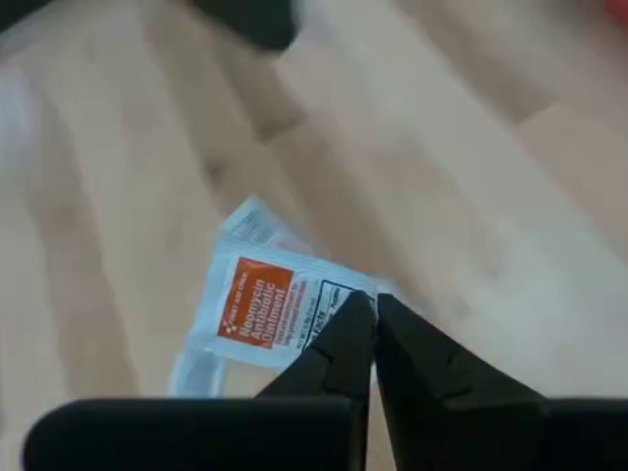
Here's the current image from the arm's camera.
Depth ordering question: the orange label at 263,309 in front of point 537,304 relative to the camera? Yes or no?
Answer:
yes
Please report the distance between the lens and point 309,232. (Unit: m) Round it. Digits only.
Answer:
0.26
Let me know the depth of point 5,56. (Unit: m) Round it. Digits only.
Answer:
0.41
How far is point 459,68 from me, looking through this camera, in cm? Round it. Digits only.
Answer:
27
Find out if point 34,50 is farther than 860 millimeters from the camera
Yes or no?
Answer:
no
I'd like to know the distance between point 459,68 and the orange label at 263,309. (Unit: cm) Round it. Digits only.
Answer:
23
